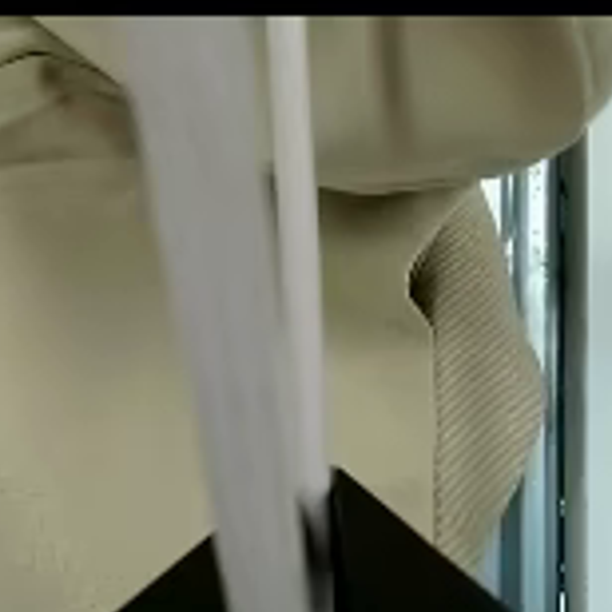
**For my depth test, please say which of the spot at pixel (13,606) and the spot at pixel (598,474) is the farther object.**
The spot at pixel (598,474).

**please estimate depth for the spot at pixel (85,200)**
28.3 cm.

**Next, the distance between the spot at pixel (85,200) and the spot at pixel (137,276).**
2.7 cm.

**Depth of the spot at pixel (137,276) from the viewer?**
28.5 cm.

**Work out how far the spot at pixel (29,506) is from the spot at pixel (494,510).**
14.4 cm.

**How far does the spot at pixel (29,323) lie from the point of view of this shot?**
27.5 cm.

